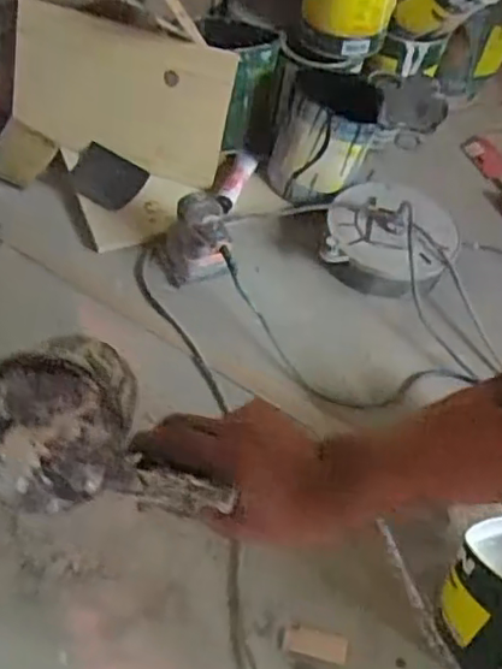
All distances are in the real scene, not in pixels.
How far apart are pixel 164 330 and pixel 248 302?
0.141 meters

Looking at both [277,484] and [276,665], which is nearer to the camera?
[277,484]

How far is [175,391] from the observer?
107.3 cm

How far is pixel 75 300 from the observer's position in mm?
1154

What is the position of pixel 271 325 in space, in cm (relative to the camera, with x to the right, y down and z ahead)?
(3.1, -1.5, 114.9)

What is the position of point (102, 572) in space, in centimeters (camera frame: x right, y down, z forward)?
(-18.8, 30.1, 90.5)

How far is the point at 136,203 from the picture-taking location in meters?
1.247

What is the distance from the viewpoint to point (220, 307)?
114.9 centimetres

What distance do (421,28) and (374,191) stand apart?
0.306 meters

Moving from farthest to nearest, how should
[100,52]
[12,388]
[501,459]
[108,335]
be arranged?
[100,52] → [108,335] → [501,459] → [12,388]

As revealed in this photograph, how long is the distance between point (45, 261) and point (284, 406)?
47.1 centimetres

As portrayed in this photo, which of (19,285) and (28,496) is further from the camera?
(19,285)

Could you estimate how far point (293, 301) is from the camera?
1185 mm

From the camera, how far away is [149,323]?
3.694ft

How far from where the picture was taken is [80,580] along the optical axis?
35.31 inches

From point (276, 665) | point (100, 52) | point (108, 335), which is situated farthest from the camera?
point (100, 52)

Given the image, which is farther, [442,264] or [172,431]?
[442,264]

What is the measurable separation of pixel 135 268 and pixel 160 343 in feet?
0.503

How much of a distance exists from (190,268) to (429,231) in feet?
1.354

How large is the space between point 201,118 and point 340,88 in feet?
0.840

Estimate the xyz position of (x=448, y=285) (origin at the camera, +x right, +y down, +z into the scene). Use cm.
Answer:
(32.4, -8.1, 121.6)

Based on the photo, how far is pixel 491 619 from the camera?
2.525 ft

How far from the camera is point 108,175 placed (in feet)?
4.219
